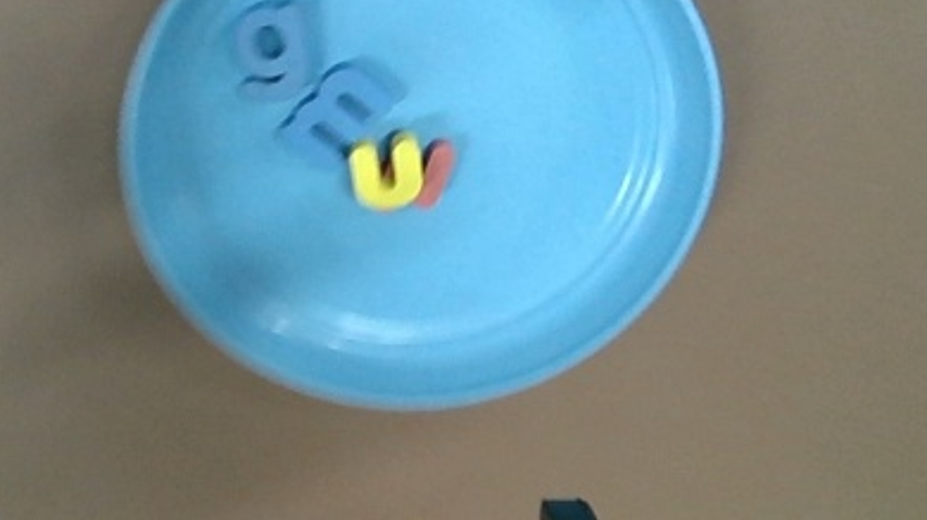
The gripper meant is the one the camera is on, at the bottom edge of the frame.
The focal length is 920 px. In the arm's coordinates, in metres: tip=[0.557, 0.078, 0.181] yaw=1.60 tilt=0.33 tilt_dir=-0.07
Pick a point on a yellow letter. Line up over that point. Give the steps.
Yellow letter: pixel (388, 174)
Spot straight below the gripper: (312, 140)
Error right in the image ≈ 0.027 m
Error up in the image ≈ -0.014 m
Image right, in the arm's axes = (cos(yaw), sin(yaw)) = (cos(1.60), sin(1.60)) = (-0.029, 1.000)
Image up, in the arm's axes = (-sin(yaw), cos(yaw)) = (-1.000, -0.029)
Move = error right * image right + error up * image up = 0.027 * (-0.029, 1.000) + (-0.014) * (-1.000, -0.029) = (0.013, 0.027) m
New position = tip + move = (0.557, 0.078) + (0.013, 0.027) = (0.570, 0.105) m
Length of the move = sqrt(0.013^2 + 0.027^2) = 0.030 m
Lined up before moving (within 0.02 m)? 0.030 >= 0.02, so no
